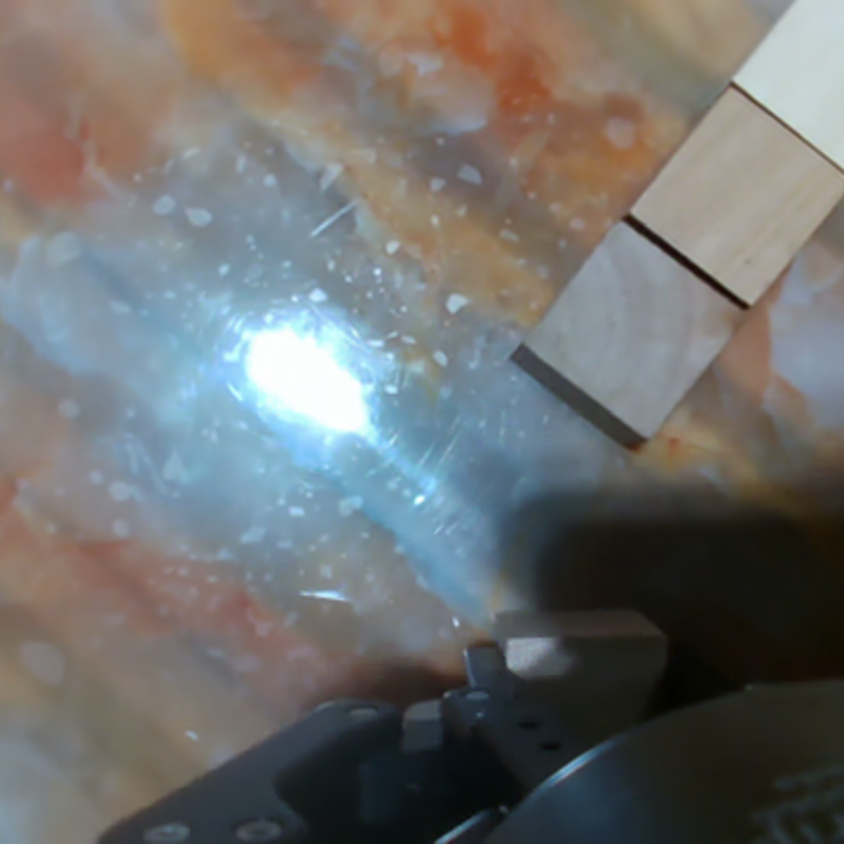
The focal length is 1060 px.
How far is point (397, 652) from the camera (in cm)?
22.6
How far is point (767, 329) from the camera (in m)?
0.226
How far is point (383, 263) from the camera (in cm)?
22.8
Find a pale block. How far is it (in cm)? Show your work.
Location: (624, 343)
Opposite edges: (567, 289), (690, 384)
Apparent size = √((690 − 567)² + (384 − 289)²) = 155 px
Physical size ≈ 2.9 cm
Distance = focal length × physical size / apparent size = 1060 × 2.9 / 155 = 19.8 cm
